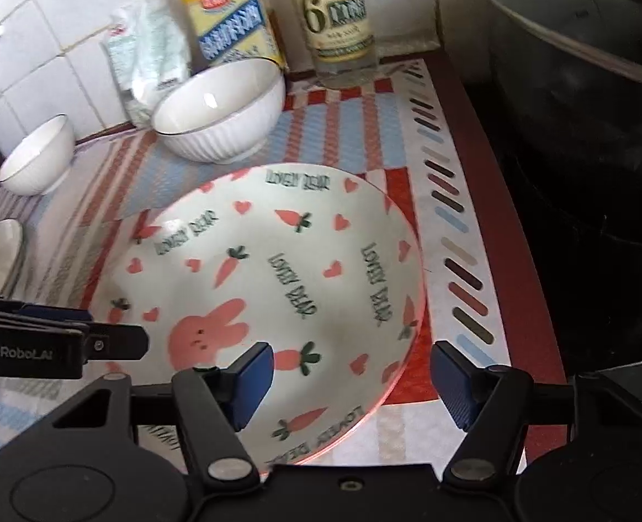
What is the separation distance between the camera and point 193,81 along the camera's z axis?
348 mm

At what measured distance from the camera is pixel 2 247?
34.8 centimetres

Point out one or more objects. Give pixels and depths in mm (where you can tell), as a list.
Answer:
- black lidded wok [632,79]: 149 mm
- large white ribbed bowl [218,112]
- smaller white bowl [39,154]: 374 mm

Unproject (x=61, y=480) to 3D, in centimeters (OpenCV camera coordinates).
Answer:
(-4.2, 3.4, 4.8)

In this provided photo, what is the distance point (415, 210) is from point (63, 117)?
45.9cm

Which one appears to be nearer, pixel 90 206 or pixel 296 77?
pixel 90 206

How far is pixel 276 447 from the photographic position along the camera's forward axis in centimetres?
16.8

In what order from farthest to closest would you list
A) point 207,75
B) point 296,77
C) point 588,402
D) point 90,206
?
point 296,77 > point 90,206 > point 207,75 > point 588,402

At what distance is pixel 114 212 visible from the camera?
35.6 centimetres

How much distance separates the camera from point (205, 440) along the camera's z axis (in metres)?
0.07

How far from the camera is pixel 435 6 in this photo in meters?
0.36

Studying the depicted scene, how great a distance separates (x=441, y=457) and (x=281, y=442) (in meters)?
0.07

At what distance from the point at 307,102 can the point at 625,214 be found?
0.29 meters

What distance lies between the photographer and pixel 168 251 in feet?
0.87

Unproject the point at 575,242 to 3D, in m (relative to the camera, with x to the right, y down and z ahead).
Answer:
(0.183, -0.013, 0.254)

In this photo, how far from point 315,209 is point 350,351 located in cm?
9.8

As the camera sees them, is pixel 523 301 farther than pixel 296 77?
No

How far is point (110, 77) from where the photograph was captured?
0.43 meters
